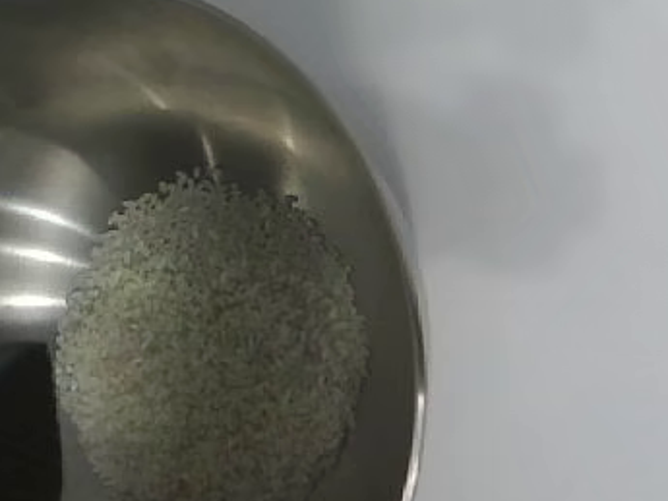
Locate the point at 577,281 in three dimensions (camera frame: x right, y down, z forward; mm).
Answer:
(73, 9, 296)

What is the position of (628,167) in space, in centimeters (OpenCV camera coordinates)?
(8.8, -2.5, 29.2)

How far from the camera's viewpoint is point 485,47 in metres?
0.304

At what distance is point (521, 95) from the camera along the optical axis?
30.1 centimetres

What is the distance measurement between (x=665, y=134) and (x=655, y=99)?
1.1 cm

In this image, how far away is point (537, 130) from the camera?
0.299 meters

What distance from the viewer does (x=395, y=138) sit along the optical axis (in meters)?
0.313

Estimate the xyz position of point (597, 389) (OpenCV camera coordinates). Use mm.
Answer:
(77, 41, 294)

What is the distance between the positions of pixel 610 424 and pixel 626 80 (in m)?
0.102

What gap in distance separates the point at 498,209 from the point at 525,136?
2.4 centimetres

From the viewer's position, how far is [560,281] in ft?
0.977

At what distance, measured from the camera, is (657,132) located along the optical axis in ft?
0.948

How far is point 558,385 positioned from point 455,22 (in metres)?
0.116

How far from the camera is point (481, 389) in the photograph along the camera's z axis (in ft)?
1.000

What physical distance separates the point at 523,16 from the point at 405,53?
3.9 cm

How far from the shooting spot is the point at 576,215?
0.296m

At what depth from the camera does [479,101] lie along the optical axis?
0.999 feet
